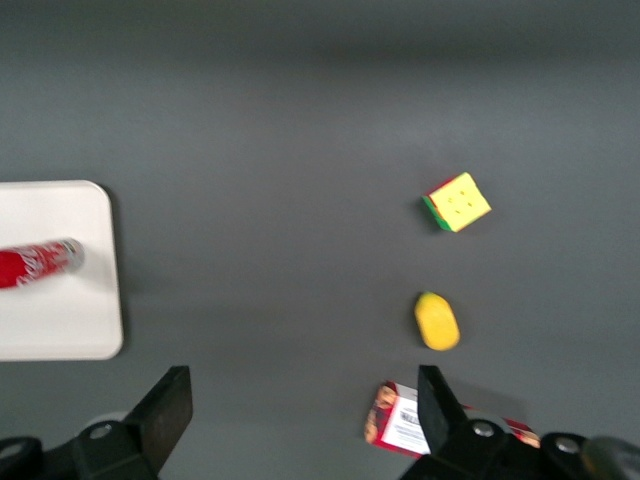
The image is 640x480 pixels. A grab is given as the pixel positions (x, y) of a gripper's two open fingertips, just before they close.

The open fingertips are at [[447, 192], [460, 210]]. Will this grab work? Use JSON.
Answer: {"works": false, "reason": "too_narrow"}

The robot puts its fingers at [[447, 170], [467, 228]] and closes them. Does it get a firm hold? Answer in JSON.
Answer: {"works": true}

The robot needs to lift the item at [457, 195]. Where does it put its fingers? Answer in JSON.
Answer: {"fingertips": [[448, 170], [460, 231]]}

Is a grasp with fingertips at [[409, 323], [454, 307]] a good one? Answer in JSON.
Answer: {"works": true}

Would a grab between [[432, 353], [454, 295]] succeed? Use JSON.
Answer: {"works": true}

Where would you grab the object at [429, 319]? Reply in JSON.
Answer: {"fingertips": [[410, 326], [455, 311]]}

